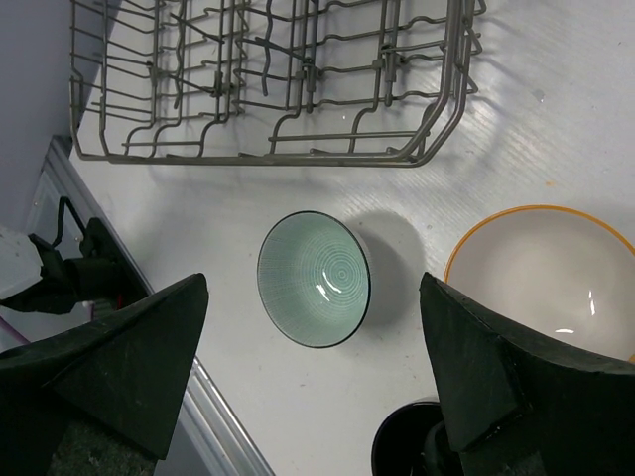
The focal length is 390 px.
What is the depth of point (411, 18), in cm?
32.2
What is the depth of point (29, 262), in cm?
44.2
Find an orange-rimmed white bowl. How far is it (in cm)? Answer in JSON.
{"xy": [548, 267], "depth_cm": 27.3}
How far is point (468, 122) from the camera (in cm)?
30.3
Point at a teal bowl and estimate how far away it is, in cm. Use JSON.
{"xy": [314, 275], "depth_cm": 36.7}
